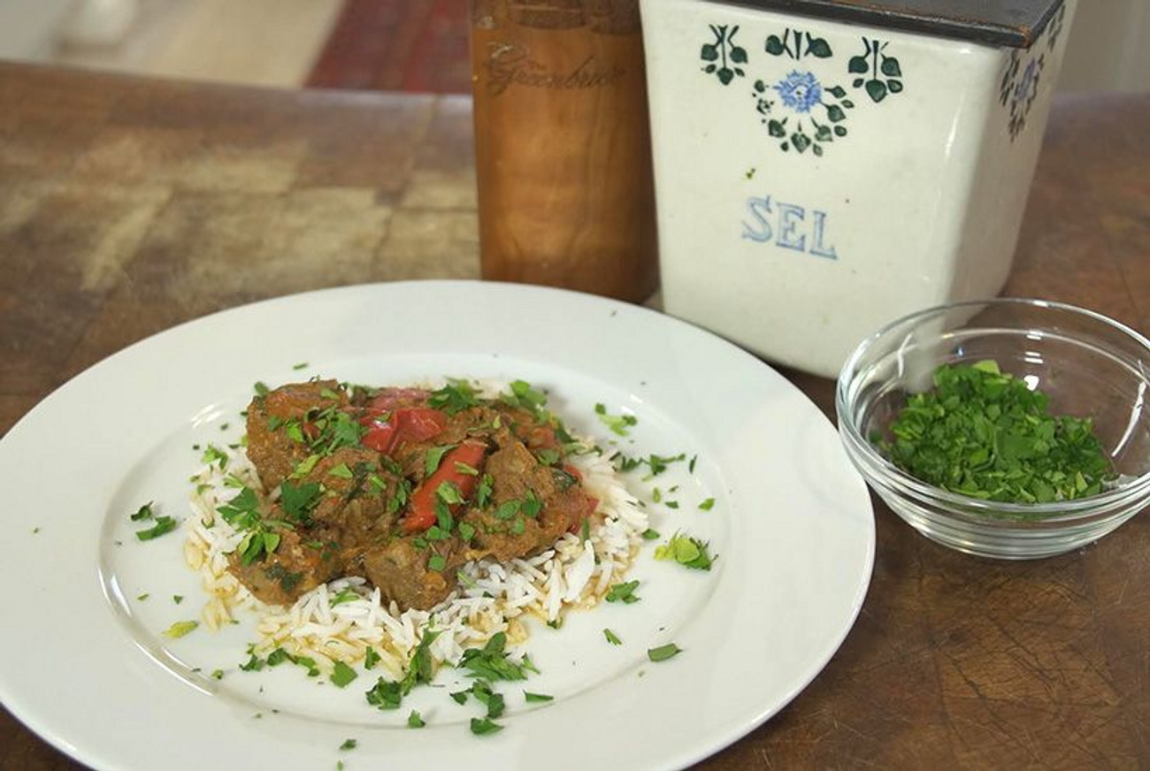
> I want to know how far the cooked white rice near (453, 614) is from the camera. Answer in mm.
Estimated at 671 millimeters.
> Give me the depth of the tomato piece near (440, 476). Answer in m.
The tomato piece near (440, 476) sits about 0.689 meters away.
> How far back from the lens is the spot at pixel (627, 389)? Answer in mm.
773 millimeters, roughly.
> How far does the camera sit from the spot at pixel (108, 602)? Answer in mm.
It's 671 millimeters away.
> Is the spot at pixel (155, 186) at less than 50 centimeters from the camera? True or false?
False
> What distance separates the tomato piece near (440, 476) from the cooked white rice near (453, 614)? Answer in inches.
1.8 inches
